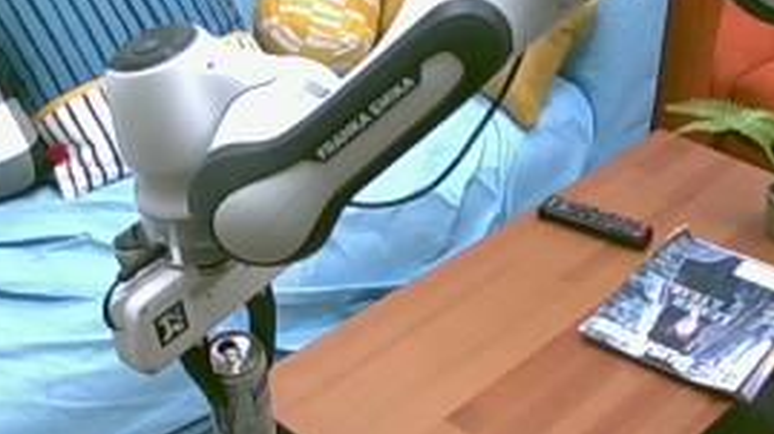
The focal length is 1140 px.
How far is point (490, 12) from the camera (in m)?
0.714
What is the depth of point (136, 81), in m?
0.809
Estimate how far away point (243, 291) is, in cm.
97.5
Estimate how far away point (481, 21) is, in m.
0.711
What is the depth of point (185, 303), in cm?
92.2
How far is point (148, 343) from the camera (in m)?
0.902
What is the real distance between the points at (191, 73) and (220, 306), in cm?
22.5
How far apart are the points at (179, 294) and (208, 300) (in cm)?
3.2
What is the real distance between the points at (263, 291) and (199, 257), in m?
0.119
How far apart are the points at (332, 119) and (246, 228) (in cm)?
9.8
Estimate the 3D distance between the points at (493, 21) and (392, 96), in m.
0.079
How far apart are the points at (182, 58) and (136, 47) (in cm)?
4.3
